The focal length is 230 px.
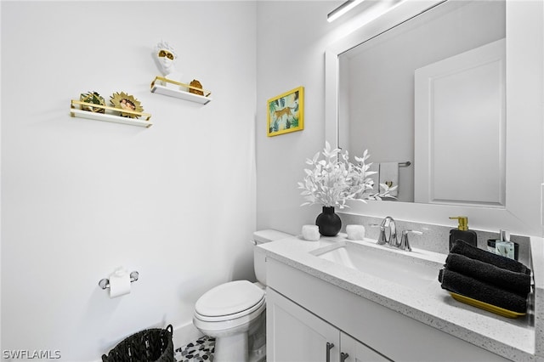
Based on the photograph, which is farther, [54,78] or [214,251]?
[214,251]

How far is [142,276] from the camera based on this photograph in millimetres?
1549

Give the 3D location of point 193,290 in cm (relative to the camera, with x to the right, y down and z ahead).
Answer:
(-60, 83, 175)

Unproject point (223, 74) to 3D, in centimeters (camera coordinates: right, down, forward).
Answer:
(-39, -88, 190)

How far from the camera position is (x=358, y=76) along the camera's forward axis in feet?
4.36

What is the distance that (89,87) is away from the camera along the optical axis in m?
1.37

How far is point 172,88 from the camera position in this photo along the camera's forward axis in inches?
62.2

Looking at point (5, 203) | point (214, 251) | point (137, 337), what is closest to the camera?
point (5, 203)

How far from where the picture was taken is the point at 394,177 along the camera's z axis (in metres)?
1.18

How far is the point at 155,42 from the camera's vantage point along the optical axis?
1.60 meters

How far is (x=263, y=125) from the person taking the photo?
2.01 m

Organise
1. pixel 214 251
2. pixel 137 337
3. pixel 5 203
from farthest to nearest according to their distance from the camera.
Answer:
pixel 214 251
pixel 137 337
pixel 5 203

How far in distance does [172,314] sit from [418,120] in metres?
1.96

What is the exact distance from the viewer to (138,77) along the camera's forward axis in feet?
5.00

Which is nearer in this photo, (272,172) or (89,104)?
(89,104)

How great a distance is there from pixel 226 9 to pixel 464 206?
2.13 m

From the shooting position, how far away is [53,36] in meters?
1.28

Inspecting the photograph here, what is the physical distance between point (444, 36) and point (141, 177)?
1816 mm

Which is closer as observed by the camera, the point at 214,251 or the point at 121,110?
the point at 121,110

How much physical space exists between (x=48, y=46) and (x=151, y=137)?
67 cm

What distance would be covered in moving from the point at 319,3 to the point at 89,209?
1930 millimetres

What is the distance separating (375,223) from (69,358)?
6.14ft

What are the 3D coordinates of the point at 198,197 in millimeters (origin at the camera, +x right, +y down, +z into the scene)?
(-565, 127, 1780)
